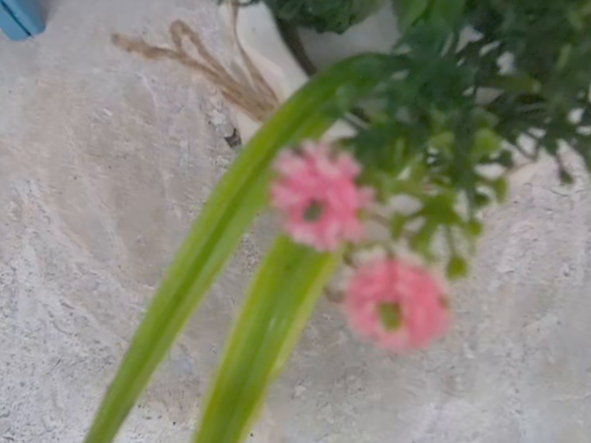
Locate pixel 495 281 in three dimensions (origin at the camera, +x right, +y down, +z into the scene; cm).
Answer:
(6.5, 1.8, 19.0)

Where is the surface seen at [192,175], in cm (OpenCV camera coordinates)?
(-3.4, -1.4, 18.8)

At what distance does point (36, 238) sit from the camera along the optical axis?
0.184m

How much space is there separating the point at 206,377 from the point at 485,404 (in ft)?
0.288

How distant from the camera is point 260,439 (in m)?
0.181

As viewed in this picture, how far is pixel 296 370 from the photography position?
0.603ft

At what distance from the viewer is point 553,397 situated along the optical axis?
18.7 cm

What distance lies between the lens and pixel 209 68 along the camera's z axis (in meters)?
0.191

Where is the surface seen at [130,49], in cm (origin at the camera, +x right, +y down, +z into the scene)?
(-5.6, -5.4, 19.2)

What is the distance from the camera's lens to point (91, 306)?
0.182 metres

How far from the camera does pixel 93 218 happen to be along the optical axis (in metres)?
0.185

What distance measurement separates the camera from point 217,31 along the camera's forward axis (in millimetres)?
194

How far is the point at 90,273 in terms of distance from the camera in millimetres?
183
